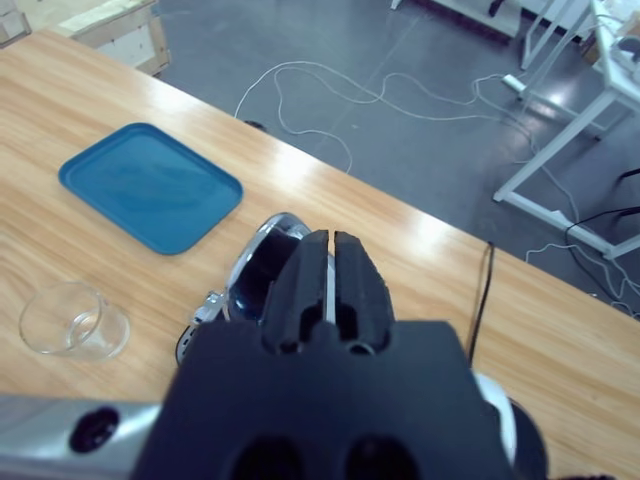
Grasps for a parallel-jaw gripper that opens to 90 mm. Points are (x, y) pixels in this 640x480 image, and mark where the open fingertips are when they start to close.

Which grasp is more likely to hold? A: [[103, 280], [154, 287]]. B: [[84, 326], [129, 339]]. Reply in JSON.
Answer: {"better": "B", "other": "misses"}

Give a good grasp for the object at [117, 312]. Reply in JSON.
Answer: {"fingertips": [[76, 332], [132, 340]]}

